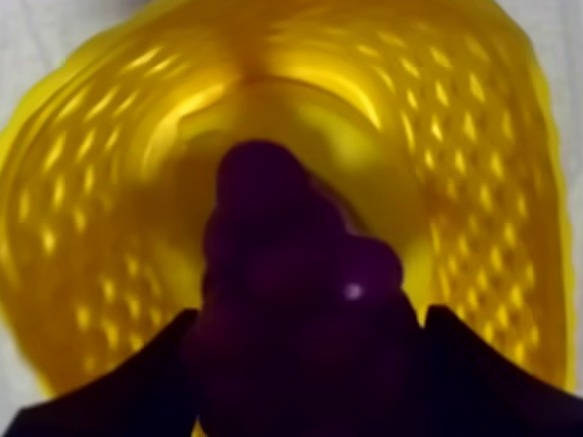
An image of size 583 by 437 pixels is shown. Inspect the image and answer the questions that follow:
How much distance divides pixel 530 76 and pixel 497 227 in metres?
0.074

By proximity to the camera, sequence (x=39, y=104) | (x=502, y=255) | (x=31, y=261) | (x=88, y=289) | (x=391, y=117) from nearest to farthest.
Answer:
(x=39, y=104), (x=31, y=261), (x=88, y=289), (x=502, y=255), (x=391, y=117)

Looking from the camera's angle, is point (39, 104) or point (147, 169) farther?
point (147, 169)

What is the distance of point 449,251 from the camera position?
216 mm

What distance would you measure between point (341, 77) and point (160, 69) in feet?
0.262

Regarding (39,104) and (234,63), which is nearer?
(39,104)

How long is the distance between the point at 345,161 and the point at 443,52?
60 millimetres

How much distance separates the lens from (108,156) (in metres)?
0.183

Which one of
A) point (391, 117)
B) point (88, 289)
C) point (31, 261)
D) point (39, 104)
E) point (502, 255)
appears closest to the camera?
point (39, 104)

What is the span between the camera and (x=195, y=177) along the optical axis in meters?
0.212

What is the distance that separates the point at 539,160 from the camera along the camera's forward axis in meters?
0.141

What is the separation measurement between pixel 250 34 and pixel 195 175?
0.226ft

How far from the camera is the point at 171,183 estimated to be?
21.5 cm

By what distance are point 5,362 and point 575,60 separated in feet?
1.254

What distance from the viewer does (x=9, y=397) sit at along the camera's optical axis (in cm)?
25.4

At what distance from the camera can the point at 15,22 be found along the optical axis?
0.651 feet

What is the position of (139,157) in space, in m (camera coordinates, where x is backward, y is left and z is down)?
(-0.207, 0.069, -0.027)

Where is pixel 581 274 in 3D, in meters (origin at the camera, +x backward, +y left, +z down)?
(-0.255, -0.180, 0.035)

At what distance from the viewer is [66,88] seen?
0.116m

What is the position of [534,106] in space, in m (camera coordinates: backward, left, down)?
(-0.131, -0.075, -0.035)

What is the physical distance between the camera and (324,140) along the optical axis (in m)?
0.193

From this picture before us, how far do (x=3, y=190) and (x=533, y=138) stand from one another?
0.167 metres

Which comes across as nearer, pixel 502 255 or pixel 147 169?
pixel 502 255
